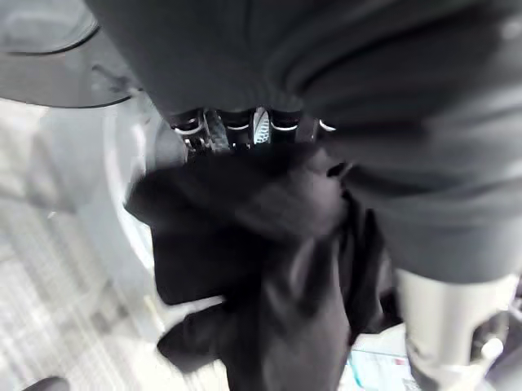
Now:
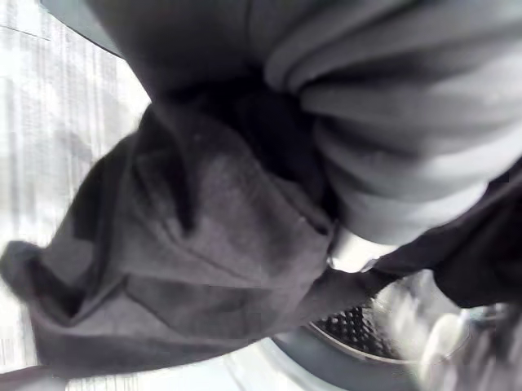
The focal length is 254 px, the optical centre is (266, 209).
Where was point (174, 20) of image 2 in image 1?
on the gripper
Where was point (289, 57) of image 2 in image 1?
on the gripper
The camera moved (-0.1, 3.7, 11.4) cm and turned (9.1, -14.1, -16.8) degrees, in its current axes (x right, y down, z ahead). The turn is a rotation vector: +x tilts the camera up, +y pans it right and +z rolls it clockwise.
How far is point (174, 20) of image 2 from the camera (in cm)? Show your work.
In image 1: it moves with the camera, so can't triangulate
Depth ≈ 6.2 cm
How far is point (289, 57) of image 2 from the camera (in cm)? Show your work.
In image 1: it moves with the camera, so can't triangulate
Depth ≈ 6.8 cm
